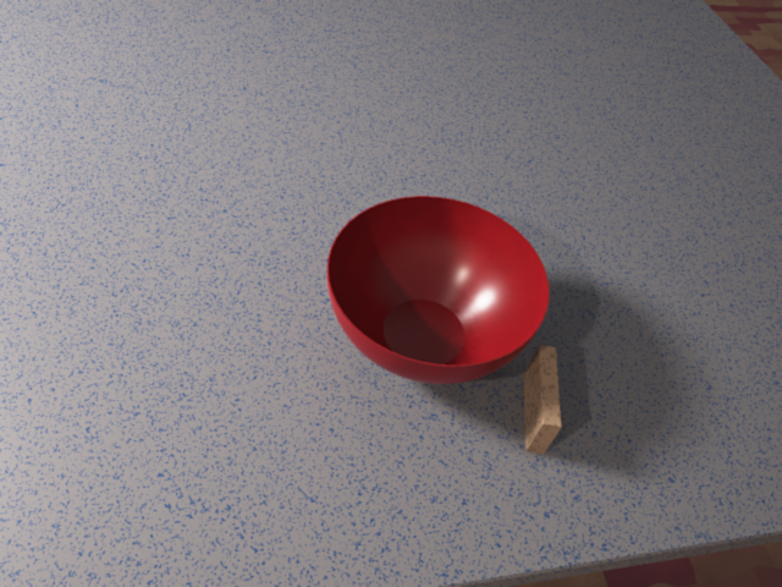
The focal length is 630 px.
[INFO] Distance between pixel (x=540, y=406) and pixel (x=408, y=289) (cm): 18
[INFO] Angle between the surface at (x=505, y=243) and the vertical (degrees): 12
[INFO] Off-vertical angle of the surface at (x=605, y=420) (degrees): 90
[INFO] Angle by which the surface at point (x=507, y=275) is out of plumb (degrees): 29
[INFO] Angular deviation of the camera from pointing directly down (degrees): 40
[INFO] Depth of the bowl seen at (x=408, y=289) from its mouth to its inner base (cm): 9
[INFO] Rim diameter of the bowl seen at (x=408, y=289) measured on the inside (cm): 19
